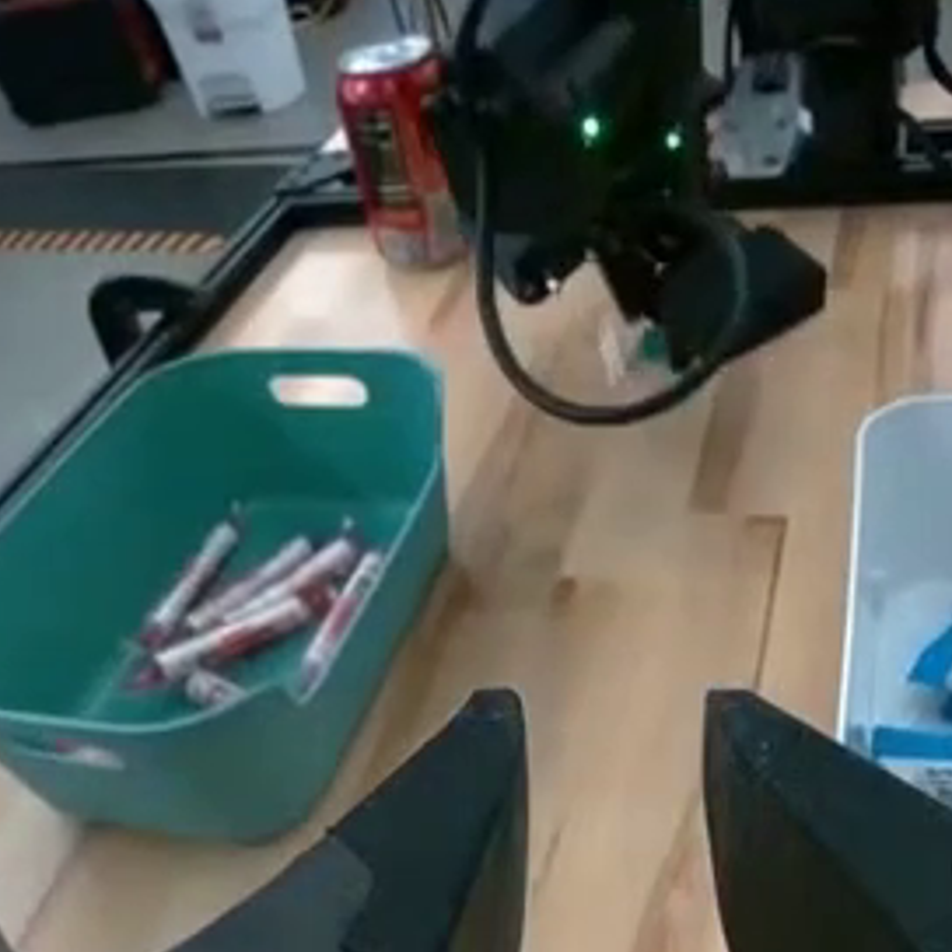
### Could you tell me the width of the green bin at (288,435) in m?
0.22 m.

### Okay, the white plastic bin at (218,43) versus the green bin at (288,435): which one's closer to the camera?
The green bin.

